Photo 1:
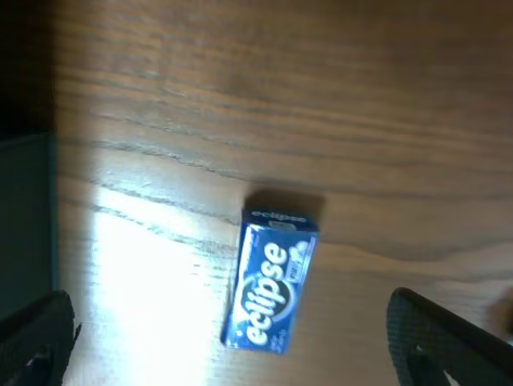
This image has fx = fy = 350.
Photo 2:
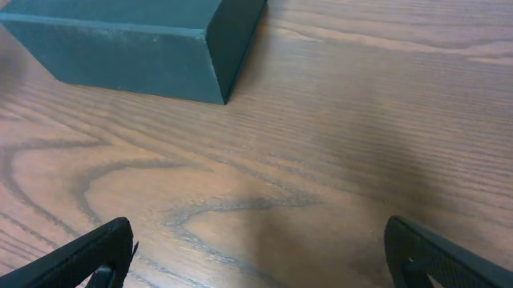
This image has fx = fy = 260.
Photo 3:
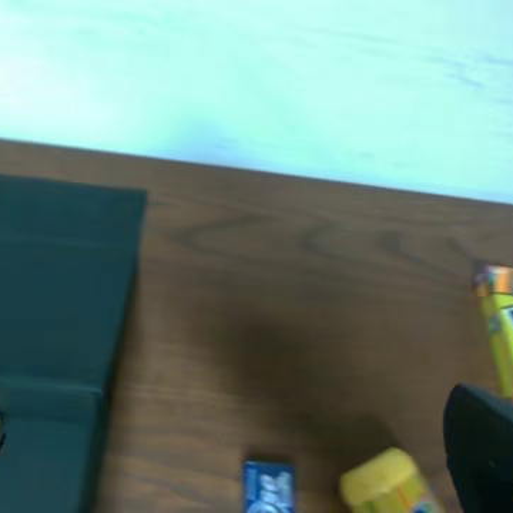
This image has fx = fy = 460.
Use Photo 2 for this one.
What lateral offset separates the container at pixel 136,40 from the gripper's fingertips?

9.4 cm left

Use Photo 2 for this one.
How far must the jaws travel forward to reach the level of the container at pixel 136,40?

14.7 cm

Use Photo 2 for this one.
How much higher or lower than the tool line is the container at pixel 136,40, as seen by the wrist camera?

6.0 cm up

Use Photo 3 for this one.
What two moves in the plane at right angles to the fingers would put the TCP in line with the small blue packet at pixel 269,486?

4.3 cm right, 22.6 cm down

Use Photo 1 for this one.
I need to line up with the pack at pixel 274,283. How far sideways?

2.5 cm right

